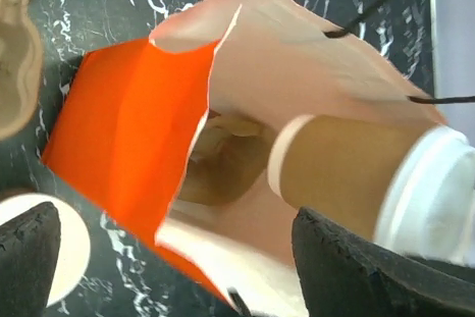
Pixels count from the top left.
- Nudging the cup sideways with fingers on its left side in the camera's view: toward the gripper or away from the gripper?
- Away from the gripper.
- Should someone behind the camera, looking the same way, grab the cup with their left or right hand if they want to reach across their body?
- Left.
